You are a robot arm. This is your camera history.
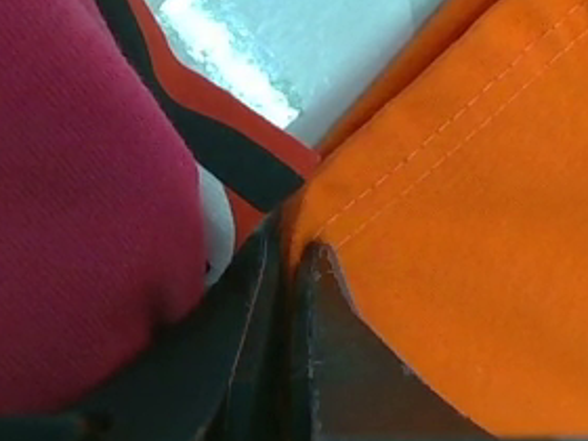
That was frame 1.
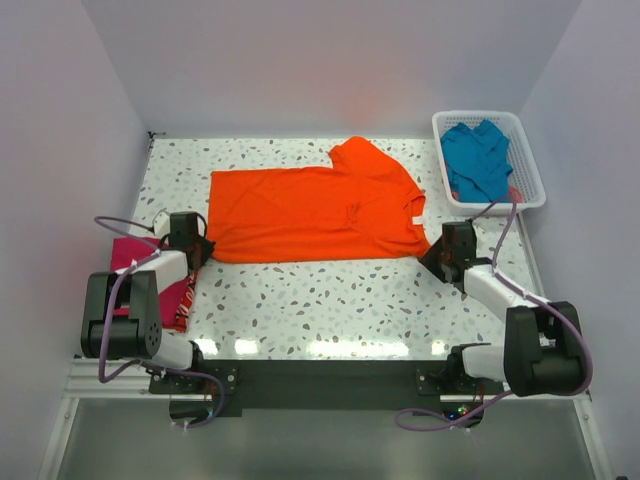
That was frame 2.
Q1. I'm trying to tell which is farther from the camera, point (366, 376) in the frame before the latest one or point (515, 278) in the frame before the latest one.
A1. Point (515, 278) in the frame before the latest one.

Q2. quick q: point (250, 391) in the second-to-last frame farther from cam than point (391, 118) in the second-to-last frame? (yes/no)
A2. No.

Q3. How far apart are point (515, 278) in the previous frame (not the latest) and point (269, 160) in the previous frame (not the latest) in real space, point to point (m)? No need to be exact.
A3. 0.07 m.

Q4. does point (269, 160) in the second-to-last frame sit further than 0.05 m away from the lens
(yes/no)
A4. Yes.

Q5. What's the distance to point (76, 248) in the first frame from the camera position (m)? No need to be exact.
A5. 0.09 m.

